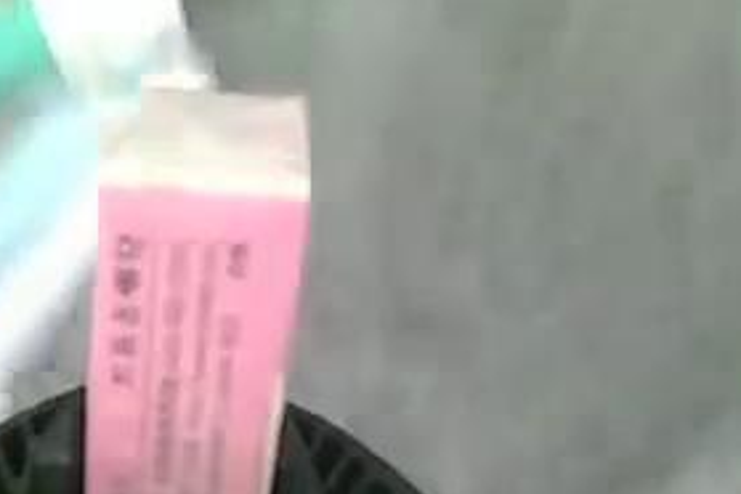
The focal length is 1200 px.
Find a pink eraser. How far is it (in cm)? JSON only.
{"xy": [205, 171], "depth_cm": 10.4}
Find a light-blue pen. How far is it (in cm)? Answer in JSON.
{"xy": [9, 203], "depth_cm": 20.6}
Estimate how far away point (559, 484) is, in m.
0.22
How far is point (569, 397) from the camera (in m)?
0.22
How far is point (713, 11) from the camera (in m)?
0.21
